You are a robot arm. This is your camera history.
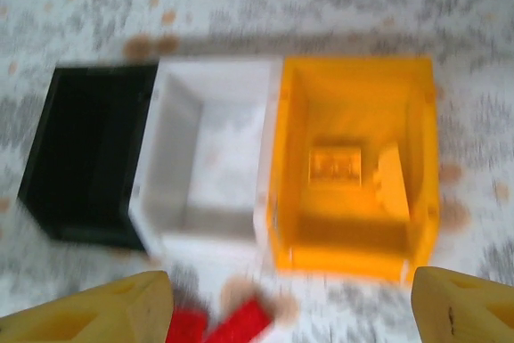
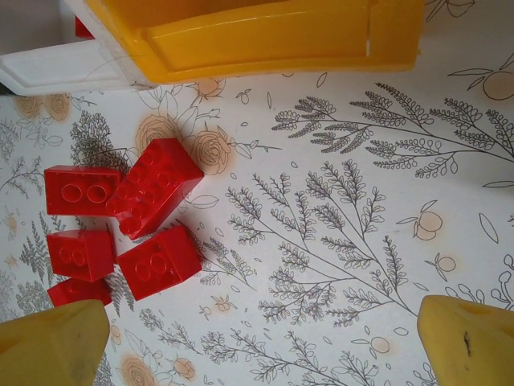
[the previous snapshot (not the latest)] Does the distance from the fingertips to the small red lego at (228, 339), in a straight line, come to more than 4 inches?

yes

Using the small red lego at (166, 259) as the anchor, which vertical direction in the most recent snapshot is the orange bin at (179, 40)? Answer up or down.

up

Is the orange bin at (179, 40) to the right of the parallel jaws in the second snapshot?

no

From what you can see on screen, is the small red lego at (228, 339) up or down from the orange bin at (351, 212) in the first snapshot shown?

down

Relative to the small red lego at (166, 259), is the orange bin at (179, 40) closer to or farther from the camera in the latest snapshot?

closer

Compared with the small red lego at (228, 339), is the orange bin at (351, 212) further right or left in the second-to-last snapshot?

right

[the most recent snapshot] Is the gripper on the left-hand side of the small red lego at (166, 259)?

no

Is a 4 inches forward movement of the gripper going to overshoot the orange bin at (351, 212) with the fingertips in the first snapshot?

no

